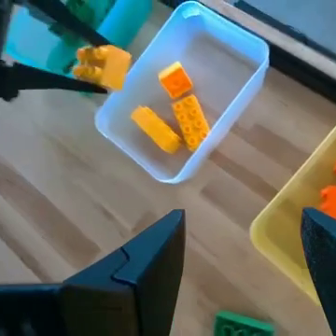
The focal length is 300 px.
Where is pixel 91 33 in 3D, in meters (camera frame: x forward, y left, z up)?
(0.290, 0.068, 0.123)

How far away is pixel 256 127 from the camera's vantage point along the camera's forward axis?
0.37 metres

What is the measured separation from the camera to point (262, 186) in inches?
13.88

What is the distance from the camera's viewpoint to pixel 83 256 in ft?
1.38

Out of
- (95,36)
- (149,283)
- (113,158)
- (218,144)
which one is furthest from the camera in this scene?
(113,158)

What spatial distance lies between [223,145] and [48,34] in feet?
1.03

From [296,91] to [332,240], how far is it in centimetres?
32.3

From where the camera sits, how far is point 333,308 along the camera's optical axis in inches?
2.99

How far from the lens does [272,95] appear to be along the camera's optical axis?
1.197 feet

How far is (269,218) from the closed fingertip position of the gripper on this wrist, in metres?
0.26

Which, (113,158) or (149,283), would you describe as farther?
(113,158)

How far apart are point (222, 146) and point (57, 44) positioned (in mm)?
307

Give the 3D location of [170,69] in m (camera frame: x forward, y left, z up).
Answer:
(0.378, -0.004, 0.121)

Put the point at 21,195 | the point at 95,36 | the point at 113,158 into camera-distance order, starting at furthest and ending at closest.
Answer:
the point at 21,195 > the point at 113,158 > the point at 95,36

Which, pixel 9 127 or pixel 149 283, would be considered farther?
pixel 9 127

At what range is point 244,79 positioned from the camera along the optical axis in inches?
14.92

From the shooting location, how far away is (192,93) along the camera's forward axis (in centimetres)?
40.1

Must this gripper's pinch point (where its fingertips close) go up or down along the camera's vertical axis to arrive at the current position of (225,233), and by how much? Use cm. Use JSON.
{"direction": "down", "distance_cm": 6.1}

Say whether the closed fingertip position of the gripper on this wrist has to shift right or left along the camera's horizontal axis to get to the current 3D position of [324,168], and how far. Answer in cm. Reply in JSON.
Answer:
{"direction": "right", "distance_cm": 15.3}

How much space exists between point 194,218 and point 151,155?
0.331 feet

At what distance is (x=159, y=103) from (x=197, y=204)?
147 mm

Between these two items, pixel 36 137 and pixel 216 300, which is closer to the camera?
pixel 216 300

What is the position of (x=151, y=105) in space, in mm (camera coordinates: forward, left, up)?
(420, 20, 84)

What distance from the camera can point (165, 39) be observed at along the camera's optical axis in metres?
0.37

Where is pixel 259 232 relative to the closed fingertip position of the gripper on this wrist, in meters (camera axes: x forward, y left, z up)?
(0.234, -0.078, -0.056)

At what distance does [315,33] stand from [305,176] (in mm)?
189

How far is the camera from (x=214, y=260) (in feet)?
1.18
